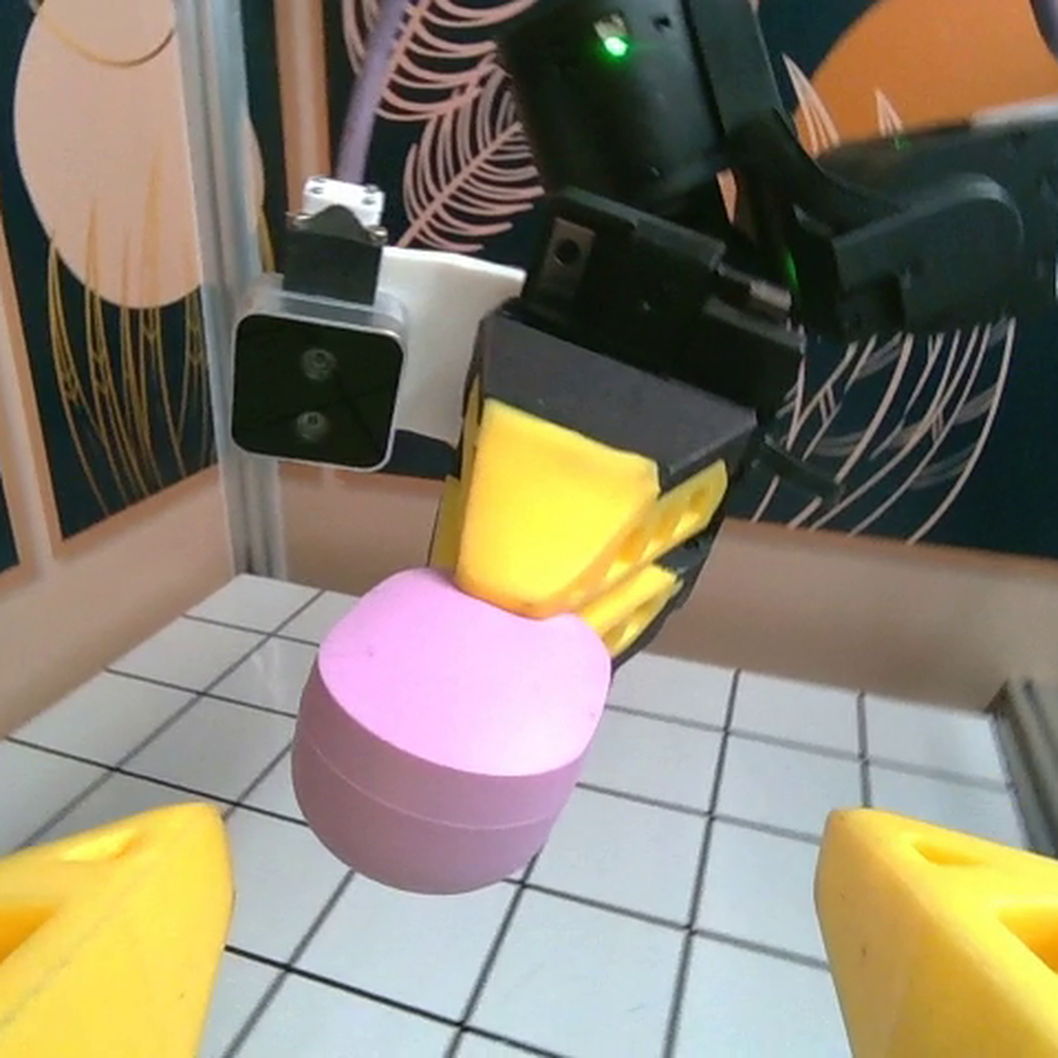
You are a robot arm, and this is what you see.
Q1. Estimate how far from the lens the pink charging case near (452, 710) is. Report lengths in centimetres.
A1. 12.4 centimetres.

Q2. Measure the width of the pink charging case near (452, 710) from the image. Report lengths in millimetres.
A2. 41 millimetres.

